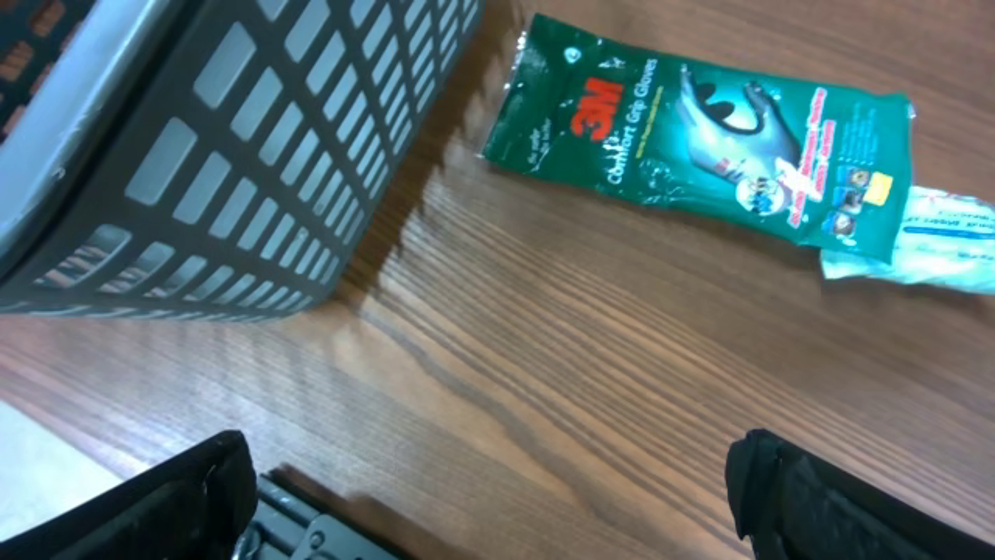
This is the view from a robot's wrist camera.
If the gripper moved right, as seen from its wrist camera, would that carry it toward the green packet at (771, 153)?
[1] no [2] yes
2
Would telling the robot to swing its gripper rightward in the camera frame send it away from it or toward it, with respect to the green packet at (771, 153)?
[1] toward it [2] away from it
1
